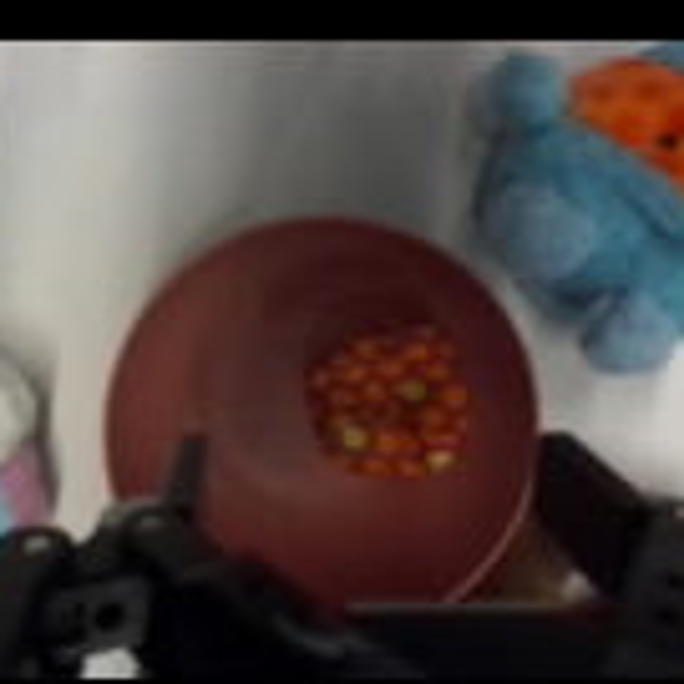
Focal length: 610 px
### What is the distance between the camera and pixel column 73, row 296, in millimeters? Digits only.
281

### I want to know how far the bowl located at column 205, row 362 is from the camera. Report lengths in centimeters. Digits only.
28.3

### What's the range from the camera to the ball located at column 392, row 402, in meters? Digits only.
0.296

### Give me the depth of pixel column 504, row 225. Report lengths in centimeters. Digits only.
25.8

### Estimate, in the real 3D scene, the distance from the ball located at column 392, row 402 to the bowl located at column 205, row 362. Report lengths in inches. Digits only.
3.6

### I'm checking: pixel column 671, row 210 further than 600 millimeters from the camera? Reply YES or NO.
NO

